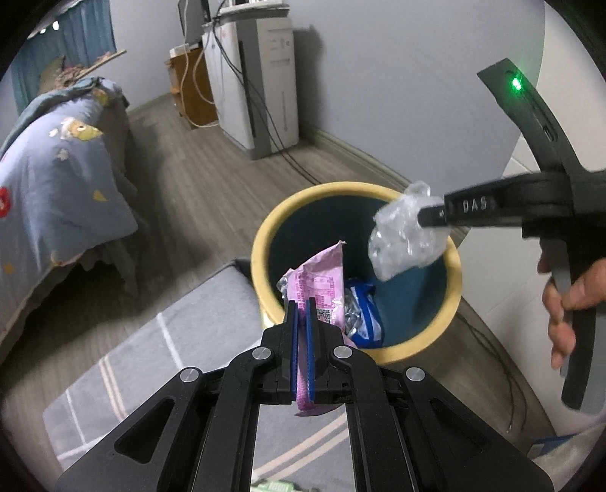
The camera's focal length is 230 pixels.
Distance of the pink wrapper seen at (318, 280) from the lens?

Approximately 15.3 cm.

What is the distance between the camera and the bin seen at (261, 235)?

Approximately 28.3 cm.

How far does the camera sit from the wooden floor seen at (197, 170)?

Approximately 86.4 cm.

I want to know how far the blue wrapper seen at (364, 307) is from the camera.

Approximately 43.0 cm.

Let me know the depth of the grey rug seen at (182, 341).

Approximately 23.6 cm.

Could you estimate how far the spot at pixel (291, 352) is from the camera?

Approximately 7.8 cm.

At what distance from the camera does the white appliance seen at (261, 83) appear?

Approximately 65.2 cm.

